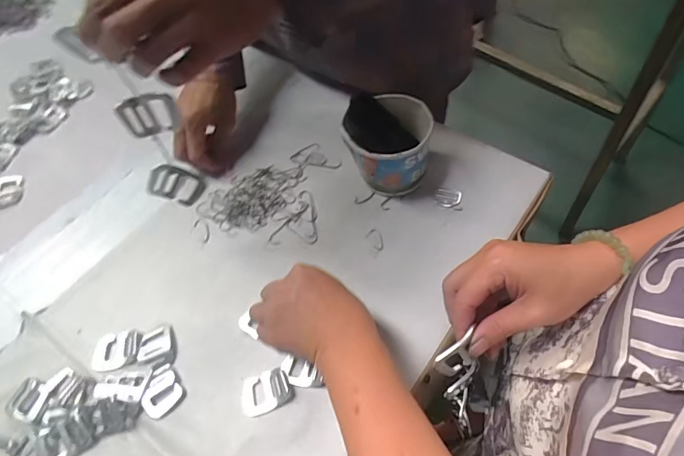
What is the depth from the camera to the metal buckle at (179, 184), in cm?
38.8
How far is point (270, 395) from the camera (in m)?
0.404
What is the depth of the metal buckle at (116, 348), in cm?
43.2
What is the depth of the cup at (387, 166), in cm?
48.6
